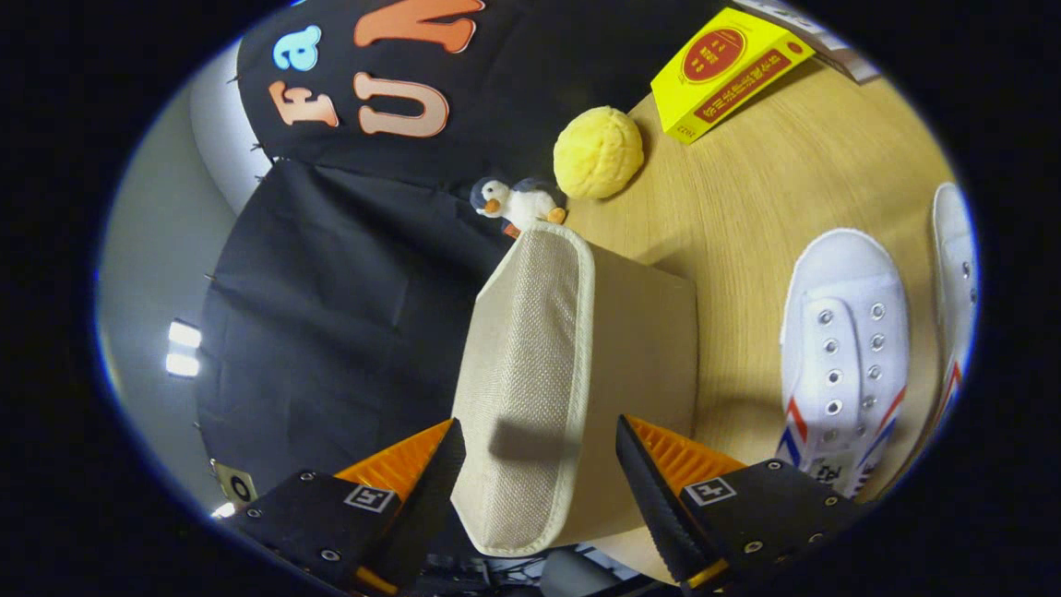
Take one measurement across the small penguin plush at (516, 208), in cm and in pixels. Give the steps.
Physical size ≈ 19.0 cm
Opposite edges: (474, 208), (562, 208)
Size in the image = 562 - 474 = 88 px
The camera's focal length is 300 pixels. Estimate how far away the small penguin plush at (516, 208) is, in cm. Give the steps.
Depth = focal length · physical size / size in the image = 300 · 19.0 / 88 = 64.8 cm
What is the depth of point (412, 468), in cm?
8.9
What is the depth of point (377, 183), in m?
0.96
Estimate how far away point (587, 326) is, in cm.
16.8
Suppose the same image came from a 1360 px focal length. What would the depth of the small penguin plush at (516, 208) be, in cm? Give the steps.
Depth = focal length · physical size / size in the image = 1360 · 19.0 / 88 = 293.6 cm
